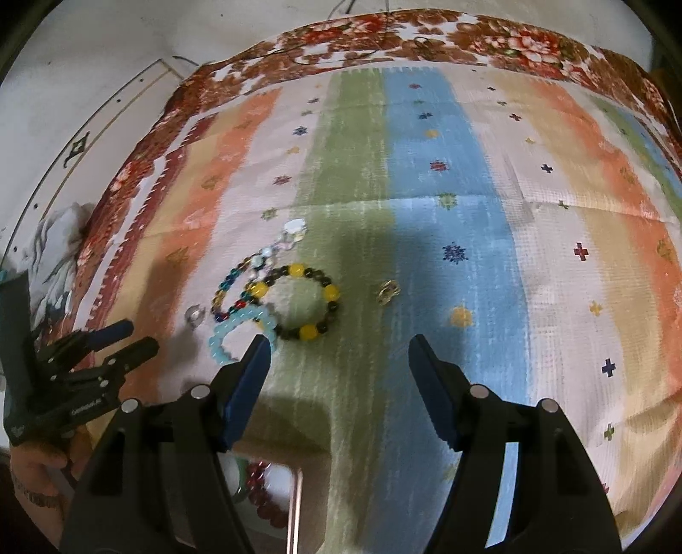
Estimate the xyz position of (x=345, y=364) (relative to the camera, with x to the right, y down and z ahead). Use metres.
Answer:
(0.003, 0.068, 0.195)

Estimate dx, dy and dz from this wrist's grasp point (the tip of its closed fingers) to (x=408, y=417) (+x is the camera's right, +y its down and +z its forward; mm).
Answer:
(48, 65, 34)

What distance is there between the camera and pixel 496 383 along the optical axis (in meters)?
0.16

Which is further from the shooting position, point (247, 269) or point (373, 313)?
point (247, 269)

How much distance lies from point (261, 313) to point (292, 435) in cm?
10.6

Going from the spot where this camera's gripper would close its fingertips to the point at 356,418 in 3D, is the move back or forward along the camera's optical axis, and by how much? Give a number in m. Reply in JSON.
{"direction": "forward", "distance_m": 0.044}

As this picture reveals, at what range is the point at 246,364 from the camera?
91 mm

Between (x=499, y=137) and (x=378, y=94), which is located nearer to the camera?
(x=499, y=137)

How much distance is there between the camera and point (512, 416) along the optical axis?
0.06 meters

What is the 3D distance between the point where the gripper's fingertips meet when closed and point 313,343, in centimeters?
8.5

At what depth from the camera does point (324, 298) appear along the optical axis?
22.6 cm

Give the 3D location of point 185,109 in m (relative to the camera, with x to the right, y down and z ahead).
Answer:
(-0.502, -0.537, 0.608)

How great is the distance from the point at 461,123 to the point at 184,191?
450 millimetres

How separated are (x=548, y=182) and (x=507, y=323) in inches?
7.41

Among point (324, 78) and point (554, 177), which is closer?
point (554, 177)

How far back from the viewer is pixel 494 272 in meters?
0.20

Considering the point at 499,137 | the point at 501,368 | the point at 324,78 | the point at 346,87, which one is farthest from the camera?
the point at 324,78

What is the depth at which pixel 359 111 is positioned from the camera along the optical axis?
354mm

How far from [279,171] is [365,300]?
217mm

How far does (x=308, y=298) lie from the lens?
22.9cm

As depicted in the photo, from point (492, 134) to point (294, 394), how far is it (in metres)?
0.38

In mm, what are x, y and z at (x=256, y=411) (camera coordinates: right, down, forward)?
(-71, 114, 191)

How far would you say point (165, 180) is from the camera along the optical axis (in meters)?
0.43

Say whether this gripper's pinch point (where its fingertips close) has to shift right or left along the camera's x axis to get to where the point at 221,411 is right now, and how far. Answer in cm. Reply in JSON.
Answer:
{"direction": "left", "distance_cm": 3.8}

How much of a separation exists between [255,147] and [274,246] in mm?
220

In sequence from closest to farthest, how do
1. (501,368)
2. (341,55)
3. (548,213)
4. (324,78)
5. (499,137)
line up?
(501,368) < (548,213) < (499,137) < (324,78) < (341,55)

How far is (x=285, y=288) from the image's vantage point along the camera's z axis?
0.24 m
